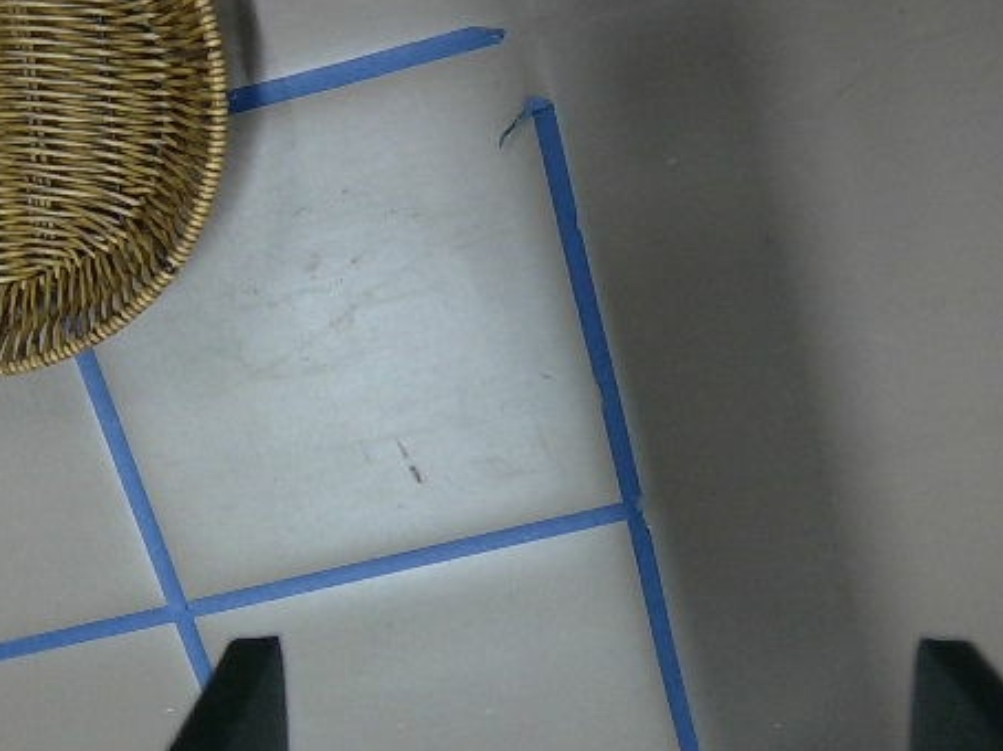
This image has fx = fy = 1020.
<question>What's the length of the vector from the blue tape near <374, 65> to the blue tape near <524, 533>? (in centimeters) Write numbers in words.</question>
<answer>Twenty-three centimetres</answer>
